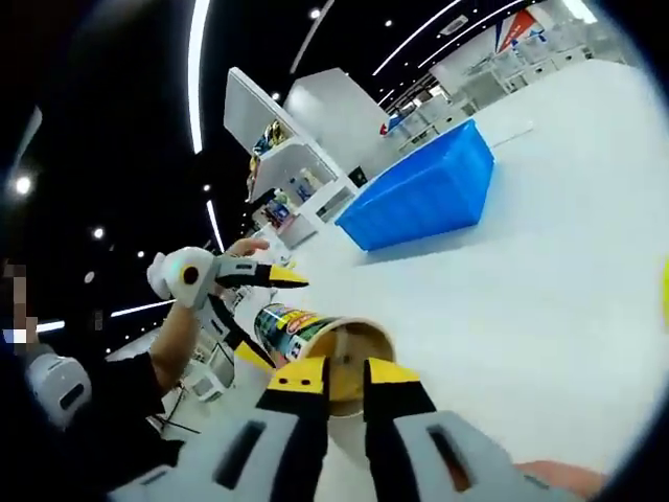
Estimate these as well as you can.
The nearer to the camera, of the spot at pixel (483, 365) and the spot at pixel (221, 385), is the spot at pixel (483, 365).
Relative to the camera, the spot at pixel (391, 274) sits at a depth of 0.254 meters.
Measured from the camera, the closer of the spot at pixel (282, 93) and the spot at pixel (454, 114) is the spot at pixel (454, 114).
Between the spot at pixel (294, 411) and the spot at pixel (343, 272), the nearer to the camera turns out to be the spot at pixel (294, 411).
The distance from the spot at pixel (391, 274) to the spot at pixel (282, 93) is 3.734 meters.
